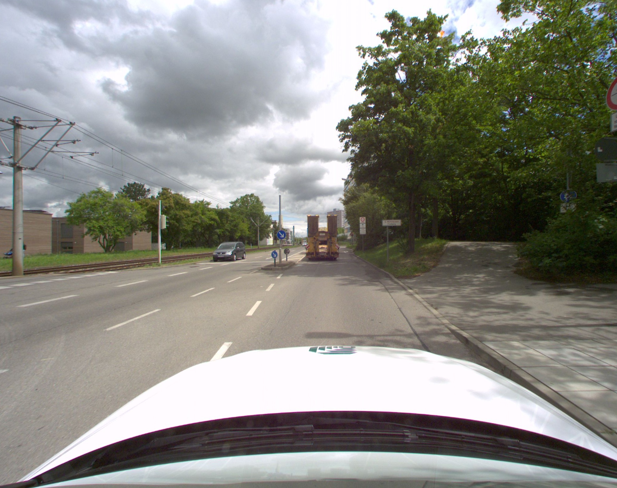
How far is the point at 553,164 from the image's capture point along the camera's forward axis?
7.73m

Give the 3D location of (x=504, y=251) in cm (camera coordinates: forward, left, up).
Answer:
(1325, -959, -36)

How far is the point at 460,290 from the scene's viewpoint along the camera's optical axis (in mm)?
7872

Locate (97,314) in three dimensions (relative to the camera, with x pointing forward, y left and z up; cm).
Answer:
(665, 459, -151)

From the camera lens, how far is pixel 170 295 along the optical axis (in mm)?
8699

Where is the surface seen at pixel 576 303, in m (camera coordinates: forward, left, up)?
(5.64, -5.66, -1.24)

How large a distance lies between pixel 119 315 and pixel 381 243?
2799cm

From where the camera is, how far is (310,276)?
12.1 m

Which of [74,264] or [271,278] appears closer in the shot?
[271,278]

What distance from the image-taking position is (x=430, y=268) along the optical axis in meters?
12.1

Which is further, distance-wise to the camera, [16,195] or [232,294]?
[16,195]

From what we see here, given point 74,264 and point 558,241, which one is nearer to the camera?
point 558,241

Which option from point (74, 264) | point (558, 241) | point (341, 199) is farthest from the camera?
point (341, 199)

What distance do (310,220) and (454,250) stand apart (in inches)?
400

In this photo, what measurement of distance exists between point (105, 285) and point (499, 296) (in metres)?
13.0

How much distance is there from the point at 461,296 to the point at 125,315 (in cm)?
790

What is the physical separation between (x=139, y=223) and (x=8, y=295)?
31574mm

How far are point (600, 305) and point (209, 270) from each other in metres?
15.2

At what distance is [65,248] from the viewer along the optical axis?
47.5 m

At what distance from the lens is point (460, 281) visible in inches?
365

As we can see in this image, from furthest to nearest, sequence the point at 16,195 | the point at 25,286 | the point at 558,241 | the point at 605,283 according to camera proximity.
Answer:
the point at 16,195 > the point at 25,286 > the point at 558,241 > the point at 605,283

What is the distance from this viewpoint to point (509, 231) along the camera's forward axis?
21357mm

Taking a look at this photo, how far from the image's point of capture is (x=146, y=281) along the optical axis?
12.0 metres
